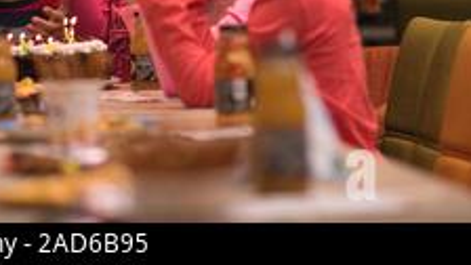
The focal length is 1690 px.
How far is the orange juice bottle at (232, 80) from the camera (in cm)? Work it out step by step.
Edges: (234, 24), (234, 124)
True span ~ 16.9 cm
Span in the image = 124 - 24 = 100 px
Depth = focal length * true span / span in the image = 1690 * 16.9 / 100 = 285.6 cm
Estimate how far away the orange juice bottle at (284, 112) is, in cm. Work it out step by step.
Edges: (281, 32), (280, 192)
True span ~ 19.3 cm
Span in the image = sqrt((281 - 280)**2 + (192 - 32)**2) = 160 px
Depth = focal length * true span / span in the image = 1690 * 19.3 / 160 = 203.9 cm
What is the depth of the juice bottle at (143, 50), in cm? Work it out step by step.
Edges: (138, 12), (142, 87)
True span ~ 17.2 cm
Span in the image = sqrt((142 - 138)**2 + (87 - 12)**2) = 75 px
Depth = focal length * true span / span in the image = 1690 * 17.2 / 75 = 387.6 cm
